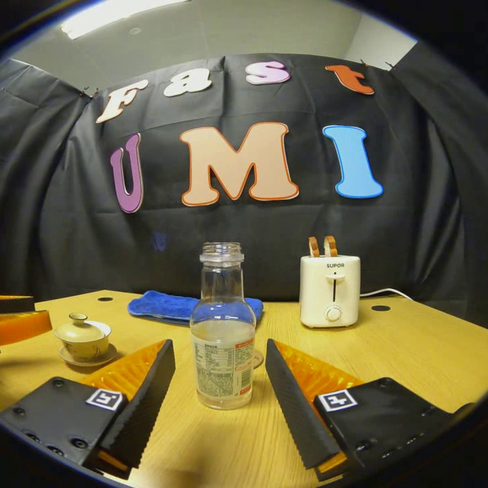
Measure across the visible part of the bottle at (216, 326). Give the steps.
Real size: about 5.9 cm
Endpoints: (189, 329), (258, 323)
Size in pixels = sqrt((258 - 189)^2 + (329 - 323)^2) = 69 px
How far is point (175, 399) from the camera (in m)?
0.189
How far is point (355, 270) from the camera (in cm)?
37.6
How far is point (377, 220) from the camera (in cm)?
55.4
